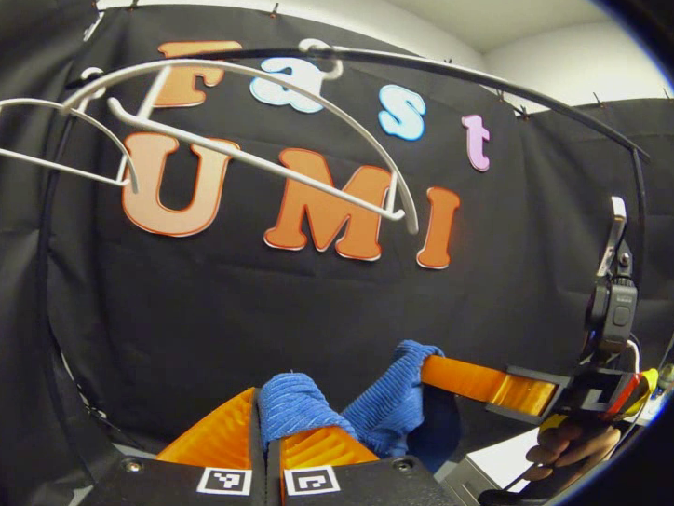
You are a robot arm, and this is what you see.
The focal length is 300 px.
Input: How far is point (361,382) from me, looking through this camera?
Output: About 35.6 inches.
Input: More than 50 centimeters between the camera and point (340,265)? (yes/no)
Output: yes
